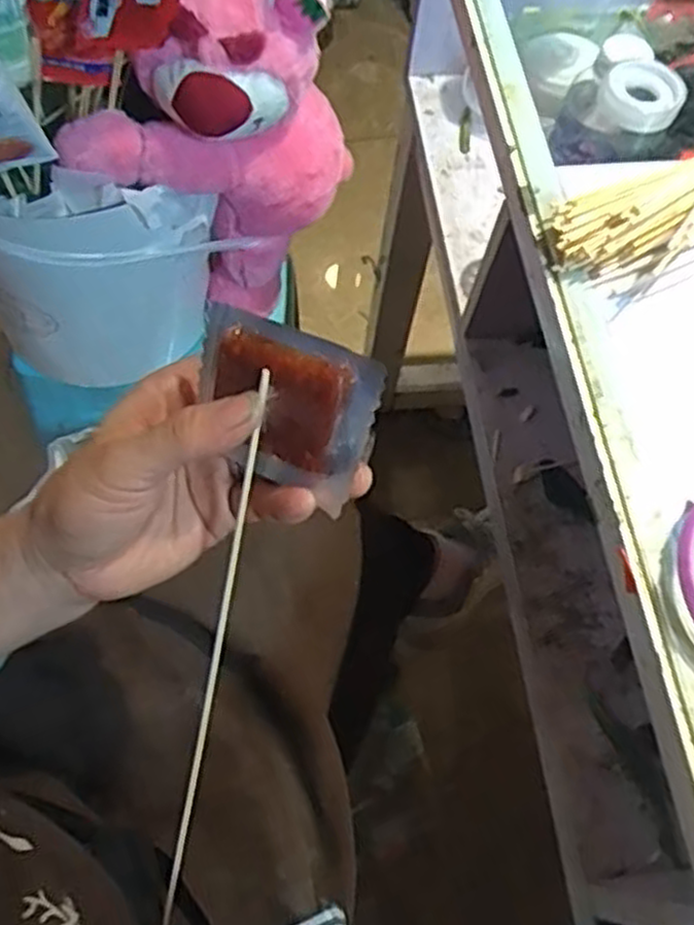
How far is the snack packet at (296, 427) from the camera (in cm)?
27.8
